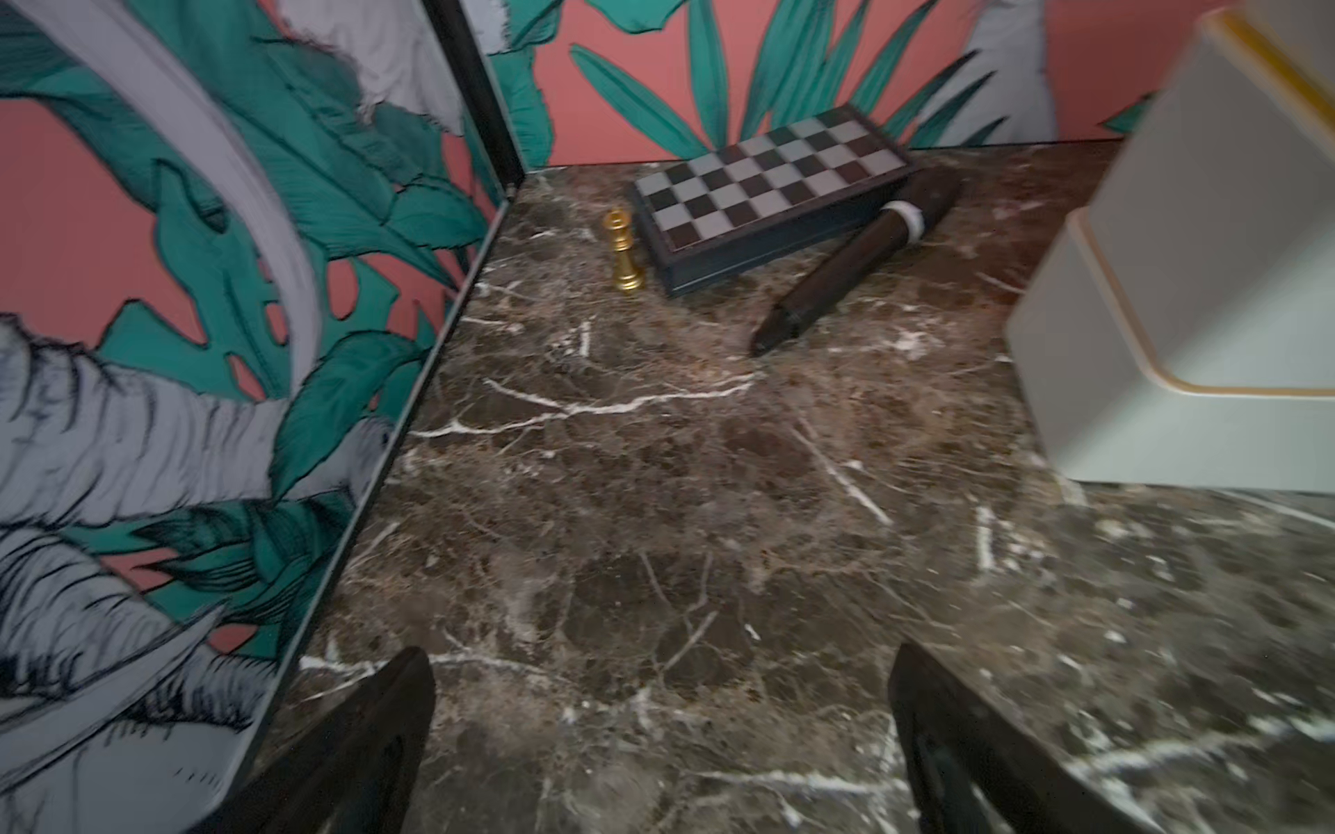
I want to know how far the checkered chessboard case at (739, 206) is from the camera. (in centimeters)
42.0 centimeters or so.
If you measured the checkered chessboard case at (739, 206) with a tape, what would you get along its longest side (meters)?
It's 0.250 meters long.
